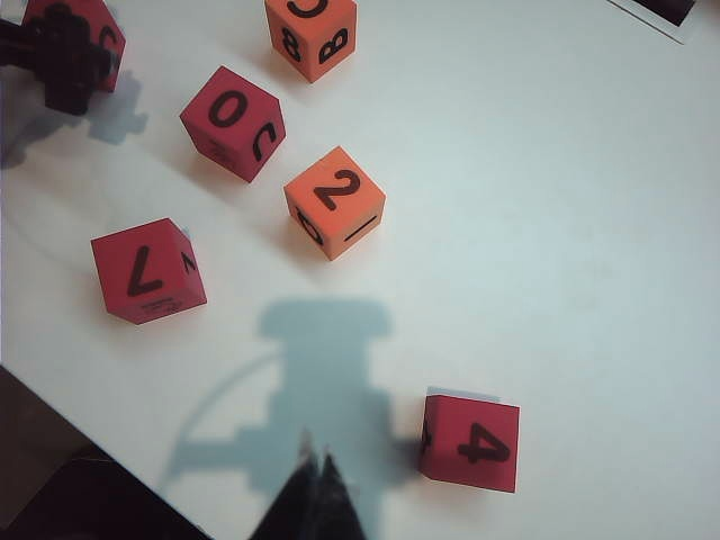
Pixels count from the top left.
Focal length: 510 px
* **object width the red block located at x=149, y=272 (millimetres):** 62
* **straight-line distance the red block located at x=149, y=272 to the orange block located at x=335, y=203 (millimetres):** 129
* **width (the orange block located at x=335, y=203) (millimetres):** 59
